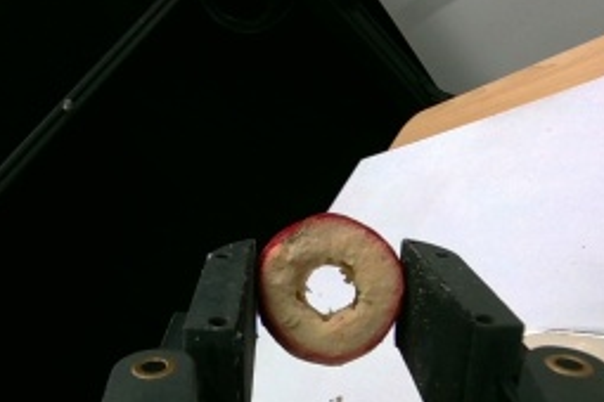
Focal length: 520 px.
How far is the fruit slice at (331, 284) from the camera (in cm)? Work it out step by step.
Actual size: about 2.4 cm
Edges: (331, 214), (331, 365)
Apparent size = 365 - 214 = 151 px
Depth = focal length * actual size / apparent size = 520 * 2.4 / 151 = 8.3 cm
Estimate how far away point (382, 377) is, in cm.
33.8
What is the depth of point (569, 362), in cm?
6.7
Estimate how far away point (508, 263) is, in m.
0.316
